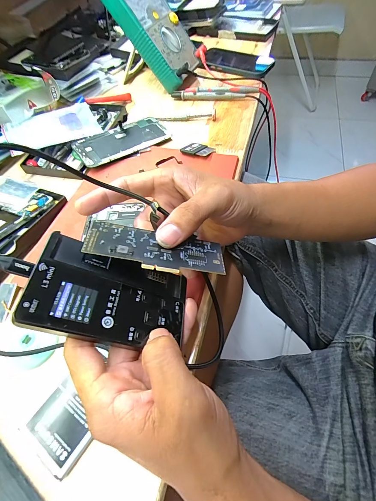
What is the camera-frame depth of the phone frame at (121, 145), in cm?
37.2
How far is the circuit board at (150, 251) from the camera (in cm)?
18.3
